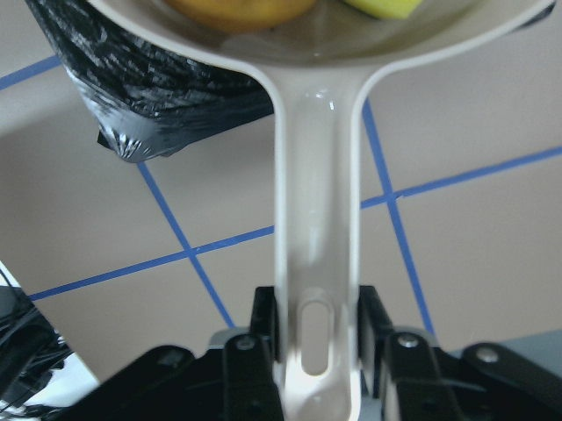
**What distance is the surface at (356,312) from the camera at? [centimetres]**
about 14.5 cm

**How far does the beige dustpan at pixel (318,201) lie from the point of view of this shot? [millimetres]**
about 149 mm

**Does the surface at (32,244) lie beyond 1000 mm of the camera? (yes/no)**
no

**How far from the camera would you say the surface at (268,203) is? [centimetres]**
about 44.6 cm

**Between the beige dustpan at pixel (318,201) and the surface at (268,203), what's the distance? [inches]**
about 11.8 in

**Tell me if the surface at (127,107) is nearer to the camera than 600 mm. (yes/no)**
yes

